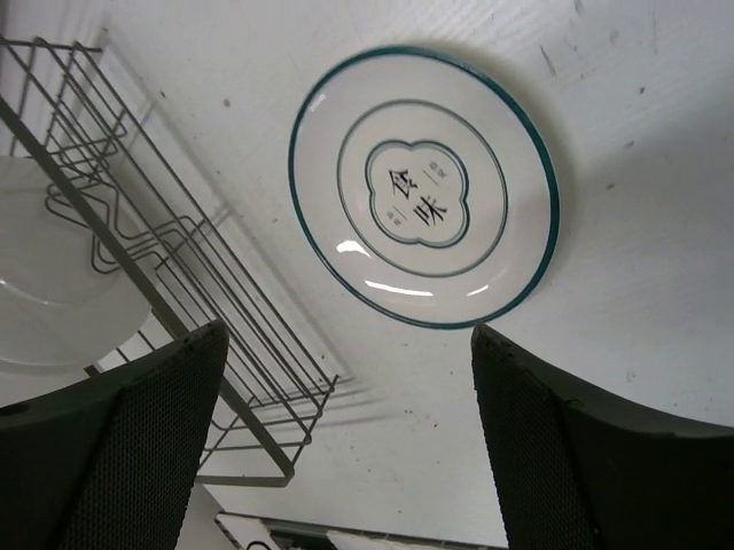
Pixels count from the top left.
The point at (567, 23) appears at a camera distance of 20.2 centimetres.
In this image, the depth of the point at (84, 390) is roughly 8.9 centimetres.
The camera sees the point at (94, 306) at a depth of 38.3 centimetres.
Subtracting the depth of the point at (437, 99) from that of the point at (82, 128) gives 20.6 centimetres.
